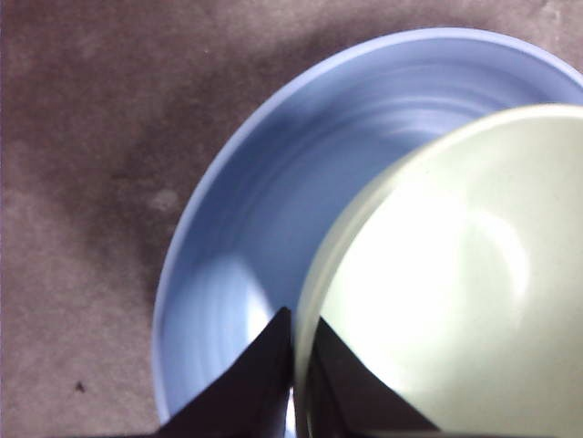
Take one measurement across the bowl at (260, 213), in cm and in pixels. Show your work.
Actual span ≈ 14.8 cm
Edges: (155, 306), (509, 37)
Span in pixels = √((509 - 155)² + (306 - 37)²) = 445 px
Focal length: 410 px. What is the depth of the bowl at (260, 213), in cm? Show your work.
Distance from the camera = focal length · actual span / span in pixels = 410 · 14.8 / 445 = 13.6 cm
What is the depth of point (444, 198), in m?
0.14
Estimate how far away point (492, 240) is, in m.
0.16
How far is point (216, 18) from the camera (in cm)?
13.9
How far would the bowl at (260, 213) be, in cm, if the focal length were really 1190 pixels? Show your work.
Distance from the camera = focal length · actual span / span in pixels = 1190 · 14.8 / 445 = 39.6 cm
